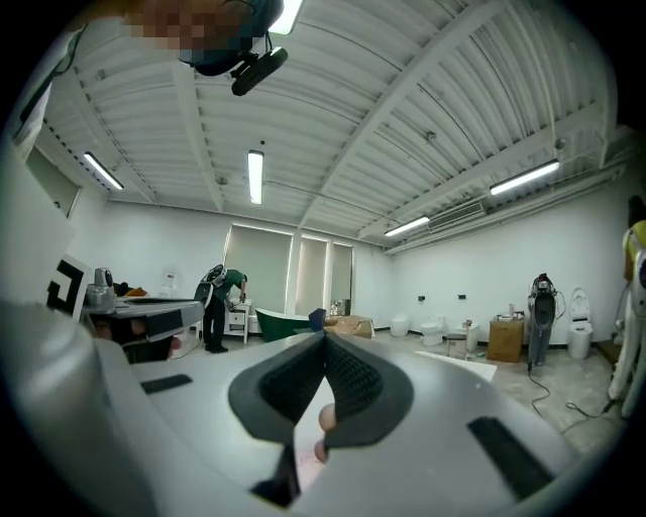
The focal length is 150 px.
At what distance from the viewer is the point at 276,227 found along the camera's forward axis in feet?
12.565

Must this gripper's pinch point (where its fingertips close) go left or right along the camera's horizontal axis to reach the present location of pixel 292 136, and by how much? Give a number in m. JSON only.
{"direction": "left", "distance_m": 0.436}

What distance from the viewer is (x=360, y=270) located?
15.286 ft

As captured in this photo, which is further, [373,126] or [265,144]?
[265,144]

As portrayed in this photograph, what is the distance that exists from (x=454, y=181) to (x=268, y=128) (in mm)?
2808

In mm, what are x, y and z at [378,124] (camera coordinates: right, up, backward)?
(510, 1353, -1200)

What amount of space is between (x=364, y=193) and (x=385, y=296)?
346.3cm

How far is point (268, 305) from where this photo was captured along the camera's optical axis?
349.3cm

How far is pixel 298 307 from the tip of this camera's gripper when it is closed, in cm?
394.9

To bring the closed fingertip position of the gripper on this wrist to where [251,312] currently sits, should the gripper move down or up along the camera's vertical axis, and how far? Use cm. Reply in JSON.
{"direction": "down", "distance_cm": 121.8}

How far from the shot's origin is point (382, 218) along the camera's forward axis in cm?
351.9

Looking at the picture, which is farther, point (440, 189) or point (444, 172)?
point (440, 189)

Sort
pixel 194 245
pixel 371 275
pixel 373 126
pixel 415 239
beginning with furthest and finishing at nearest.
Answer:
pixel 371 275 → pixel 415 239 → pixel 194 245 → pixel 373 126

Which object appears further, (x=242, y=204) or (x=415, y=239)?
(x=415, y=239)

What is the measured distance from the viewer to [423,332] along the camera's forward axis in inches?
117.30

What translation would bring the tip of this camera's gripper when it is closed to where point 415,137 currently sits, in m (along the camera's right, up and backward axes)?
(1.092, 1.546, -1.323)

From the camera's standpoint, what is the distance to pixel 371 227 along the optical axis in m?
3.861

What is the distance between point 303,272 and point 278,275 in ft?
2.207

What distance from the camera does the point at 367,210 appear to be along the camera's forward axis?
3.005 metres

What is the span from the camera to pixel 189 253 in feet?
9.099

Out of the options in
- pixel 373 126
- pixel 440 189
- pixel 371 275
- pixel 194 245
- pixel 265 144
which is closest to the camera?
pixel 373 126

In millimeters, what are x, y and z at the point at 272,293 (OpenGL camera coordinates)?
(-1365, -856, -3578)

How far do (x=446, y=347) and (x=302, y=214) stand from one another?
14.965 feet

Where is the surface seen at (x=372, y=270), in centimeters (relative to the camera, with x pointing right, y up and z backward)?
(147.9, -37.3, -481.8)

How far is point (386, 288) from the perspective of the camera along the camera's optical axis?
15.940 ft

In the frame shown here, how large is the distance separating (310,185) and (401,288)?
163.93 inches

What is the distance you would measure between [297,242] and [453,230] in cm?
386.5
